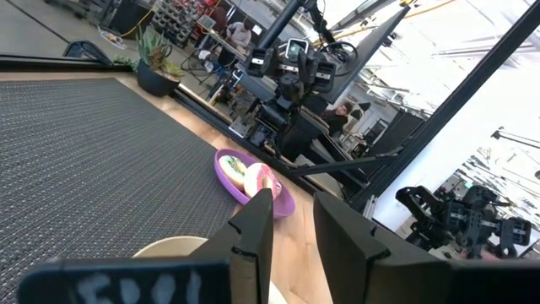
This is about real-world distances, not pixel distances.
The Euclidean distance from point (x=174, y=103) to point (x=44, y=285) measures 72.9 centimetres.
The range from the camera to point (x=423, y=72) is 401.5 centimetres.
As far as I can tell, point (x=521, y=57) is 303.8 centimetres from the camera.
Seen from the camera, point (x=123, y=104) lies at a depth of 53.4 centimetres.
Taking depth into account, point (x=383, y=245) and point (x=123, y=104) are 58.0 centimetres apart.
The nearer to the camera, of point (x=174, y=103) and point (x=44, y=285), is point (x=44, y=285).
